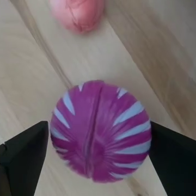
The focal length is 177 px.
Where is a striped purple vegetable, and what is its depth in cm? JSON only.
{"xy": [100, 129], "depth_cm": 8.0}
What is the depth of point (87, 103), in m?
0.084
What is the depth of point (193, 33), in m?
0.098
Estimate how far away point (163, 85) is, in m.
0.106
